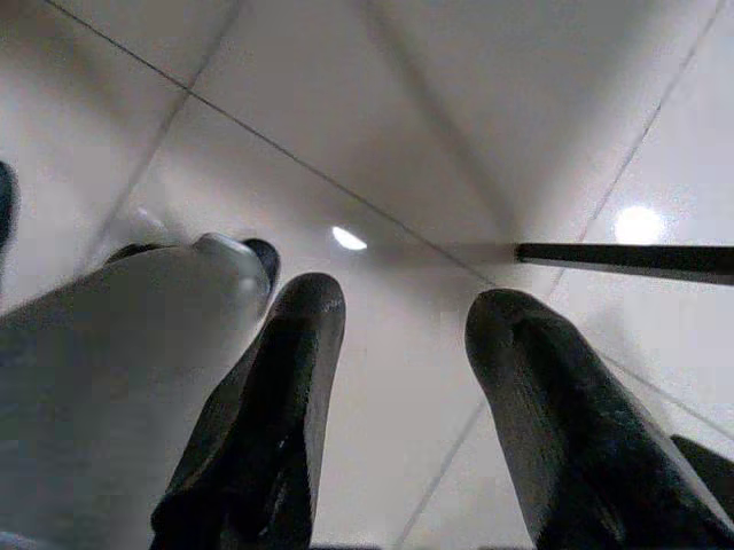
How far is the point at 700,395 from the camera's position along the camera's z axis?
691 millimetres

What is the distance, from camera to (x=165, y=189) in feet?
1.814

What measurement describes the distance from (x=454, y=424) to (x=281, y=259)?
336 millimetres

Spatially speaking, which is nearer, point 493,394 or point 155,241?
point 493,394

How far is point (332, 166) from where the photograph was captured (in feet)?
1.890

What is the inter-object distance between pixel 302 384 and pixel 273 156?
21.06 inches

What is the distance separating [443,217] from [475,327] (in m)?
0.515

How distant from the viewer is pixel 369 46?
0.564 metres

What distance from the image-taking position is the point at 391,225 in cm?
59.4

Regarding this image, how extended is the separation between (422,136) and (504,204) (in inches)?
5.54

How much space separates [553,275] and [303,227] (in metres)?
0.347

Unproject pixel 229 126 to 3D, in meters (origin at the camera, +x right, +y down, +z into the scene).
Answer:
(-0.167, -0.171, 0.555)

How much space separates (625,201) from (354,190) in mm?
386

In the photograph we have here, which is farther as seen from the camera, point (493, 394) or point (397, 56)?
point (397, 56)

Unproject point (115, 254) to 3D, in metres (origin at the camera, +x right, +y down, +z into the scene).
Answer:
(-0.305, -0.017, 0.553)

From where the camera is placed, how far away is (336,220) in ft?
1.918

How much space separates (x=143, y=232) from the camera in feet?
1.820

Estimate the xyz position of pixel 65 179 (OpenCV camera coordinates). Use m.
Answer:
(-0.355, -0.105, 0.538)

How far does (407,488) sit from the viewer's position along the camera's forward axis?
2.156 ft

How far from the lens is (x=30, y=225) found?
538mm
